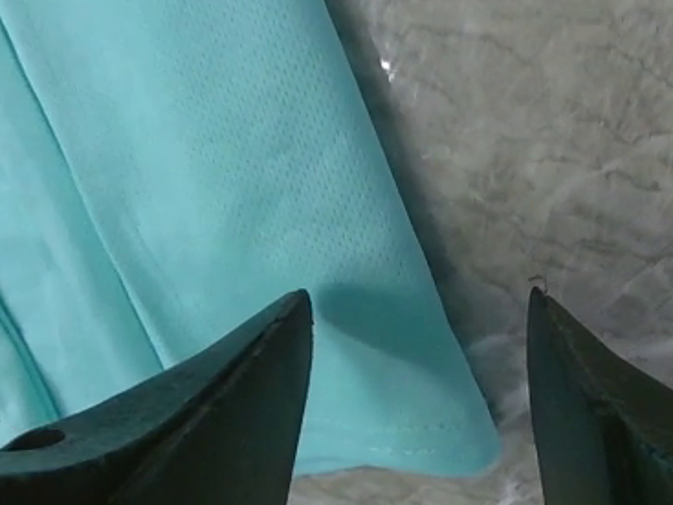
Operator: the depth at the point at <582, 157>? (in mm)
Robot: About 138 mm.
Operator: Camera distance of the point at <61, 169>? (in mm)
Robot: About 182 mm.
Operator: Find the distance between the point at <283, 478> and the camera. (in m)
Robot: About 0.125 m.
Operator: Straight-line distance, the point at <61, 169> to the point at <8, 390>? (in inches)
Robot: About 4.0 in.
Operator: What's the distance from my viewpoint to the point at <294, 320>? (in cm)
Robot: About 13.4 cm.
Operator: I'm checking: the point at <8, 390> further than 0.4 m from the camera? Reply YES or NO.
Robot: NO.
